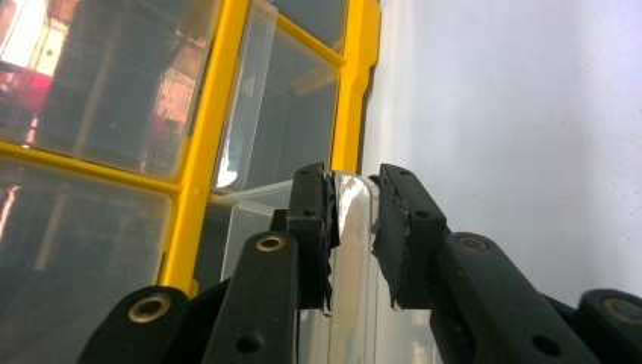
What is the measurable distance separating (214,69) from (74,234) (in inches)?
3.92

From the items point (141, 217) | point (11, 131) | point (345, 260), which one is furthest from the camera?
point (141, 217)

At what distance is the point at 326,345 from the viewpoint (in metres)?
0.085

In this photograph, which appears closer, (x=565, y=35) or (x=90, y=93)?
(x=90, y=93)

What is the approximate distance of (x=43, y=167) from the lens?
4.87 inches

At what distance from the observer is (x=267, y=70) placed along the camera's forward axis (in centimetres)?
19.9

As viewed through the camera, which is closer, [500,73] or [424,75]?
[500,73]

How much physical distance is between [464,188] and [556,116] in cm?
5.4

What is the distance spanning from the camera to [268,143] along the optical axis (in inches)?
7.65

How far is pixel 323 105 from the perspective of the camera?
0.229 m

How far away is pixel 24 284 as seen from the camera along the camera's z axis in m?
0.116

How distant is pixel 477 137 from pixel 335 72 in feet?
0.370

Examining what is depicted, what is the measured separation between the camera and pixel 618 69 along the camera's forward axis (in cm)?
13.9

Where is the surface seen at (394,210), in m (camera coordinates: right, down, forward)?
(0.018, 0.007, 0.082)

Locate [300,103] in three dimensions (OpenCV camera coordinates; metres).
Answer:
(-0.013, -0.051, 0.216)

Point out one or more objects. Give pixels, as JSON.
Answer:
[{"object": "clear wall", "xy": [352, 288]}]

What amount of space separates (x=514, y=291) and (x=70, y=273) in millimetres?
148

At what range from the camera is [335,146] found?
0.229 meters
